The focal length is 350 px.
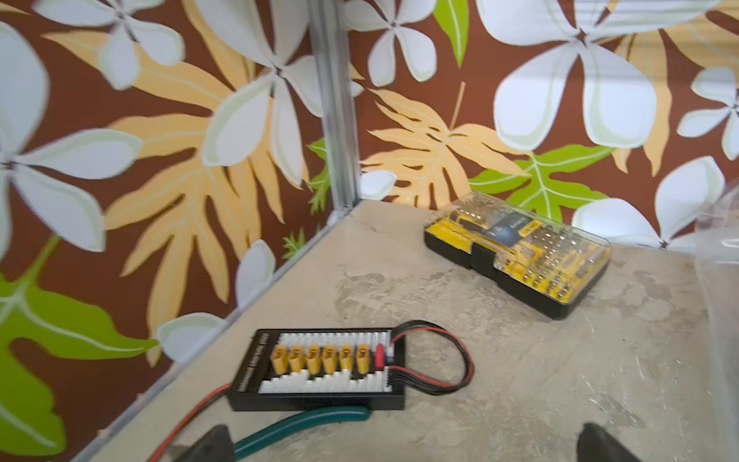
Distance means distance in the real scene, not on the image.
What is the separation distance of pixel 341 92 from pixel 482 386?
0.42m

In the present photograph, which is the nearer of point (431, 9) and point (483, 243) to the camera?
point (483, 243)

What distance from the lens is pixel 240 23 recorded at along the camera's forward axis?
39.2 centimetres

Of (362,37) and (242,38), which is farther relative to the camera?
(362,37)

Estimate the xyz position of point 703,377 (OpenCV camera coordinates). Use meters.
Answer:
(0.276, 0.113, 0.251)

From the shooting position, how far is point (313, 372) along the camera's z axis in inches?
11.34

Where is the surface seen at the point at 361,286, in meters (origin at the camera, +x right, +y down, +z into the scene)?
(-0.006, 0.059, 0.393)

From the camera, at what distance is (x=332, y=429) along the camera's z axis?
26.0 centimetres

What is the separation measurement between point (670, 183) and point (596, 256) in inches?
6.46

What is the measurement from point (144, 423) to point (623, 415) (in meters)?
0.37

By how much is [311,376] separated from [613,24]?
17.78 inches

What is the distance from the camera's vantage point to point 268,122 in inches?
17.69

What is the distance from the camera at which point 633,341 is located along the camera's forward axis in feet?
0.95

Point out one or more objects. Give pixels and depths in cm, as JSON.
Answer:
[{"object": "black charging board", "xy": [319, 368], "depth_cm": 29.1}]

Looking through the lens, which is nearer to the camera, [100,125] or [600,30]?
[100,125]

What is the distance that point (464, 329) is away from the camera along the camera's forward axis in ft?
1.06

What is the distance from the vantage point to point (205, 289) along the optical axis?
40.1cm

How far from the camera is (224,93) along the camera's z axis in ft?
1.27
